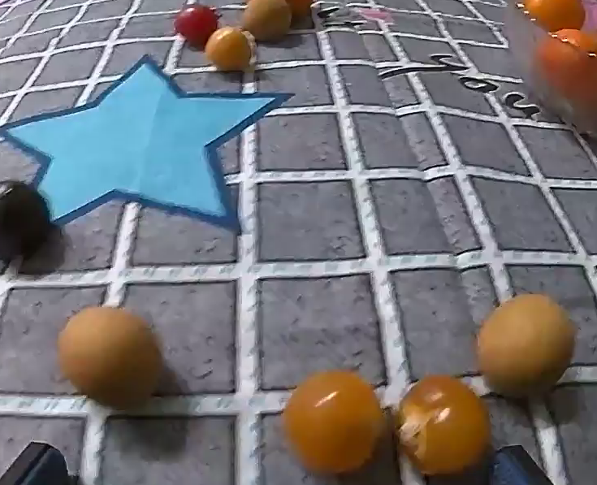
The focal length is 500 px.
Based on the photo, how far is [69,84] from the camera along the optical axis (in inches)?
8.91

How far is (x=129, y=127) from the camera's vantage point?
0.198 metres

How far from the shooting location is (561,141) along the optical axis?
8.21 inches

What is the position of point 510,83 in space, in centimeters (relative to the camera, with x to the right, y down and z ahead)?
(11.2, -8.7, 24.2)

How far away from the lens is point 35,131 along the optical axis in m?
0.199

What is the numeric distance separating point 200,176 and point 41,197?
0.056 metres

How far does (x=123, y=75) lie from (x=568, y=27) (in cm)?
22.6

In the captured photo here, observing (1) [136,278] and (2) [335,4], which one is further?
(2) [335,4]

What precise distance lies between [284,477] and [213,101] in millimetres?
159

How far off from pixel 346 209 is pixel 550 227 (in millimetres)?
76

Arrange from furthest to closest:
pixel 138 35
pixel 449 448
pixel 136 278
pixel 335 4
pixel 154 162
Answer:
pixel 335 4 > pixel 138 35 > pixel 154 162 > pixel 136 278 > pixel 449 448

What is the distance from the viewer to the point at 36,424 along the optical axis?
111 millimetres

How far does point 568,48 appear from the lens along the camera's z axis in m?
0.188

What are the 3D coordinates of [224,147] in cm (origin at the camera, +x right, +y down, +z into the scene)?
(-2.8, -3.7, 18.9)

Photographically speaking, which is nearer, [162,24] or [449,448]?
[449,448]

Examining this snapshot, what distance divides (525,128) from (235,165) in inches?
5.26

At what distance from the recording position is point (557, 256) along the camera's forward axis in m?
0.158

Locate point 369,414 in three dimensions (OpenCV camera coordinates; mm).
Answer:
(16, 36, 102)

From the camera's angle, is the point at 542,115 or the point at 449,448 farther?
the point at 542,115

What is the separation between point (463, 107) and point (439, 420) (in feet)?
0.529

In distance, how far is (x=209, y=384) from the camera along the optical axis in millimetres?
122

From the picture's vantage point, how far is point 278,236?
0.516 ft

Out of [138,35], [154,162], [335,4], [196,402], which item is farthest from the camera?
[335,4]
